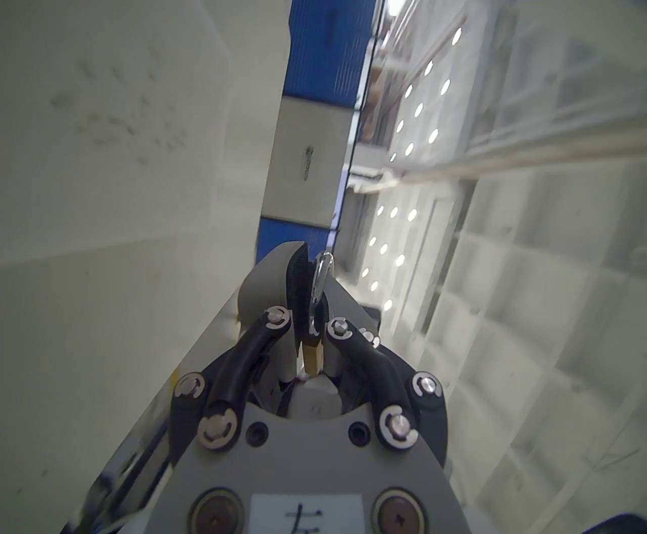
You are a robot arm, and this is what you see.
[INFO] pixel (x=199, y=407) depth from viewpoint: 7 cm
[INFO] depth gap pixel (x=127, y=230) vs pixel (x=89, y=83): 6 cm
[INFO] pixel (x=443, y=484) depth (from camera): 5 cm
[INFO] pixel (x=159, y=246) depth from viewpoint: 22 cm
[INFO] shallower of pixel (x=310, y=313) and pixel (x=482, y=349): pixel (x=310, y=313)
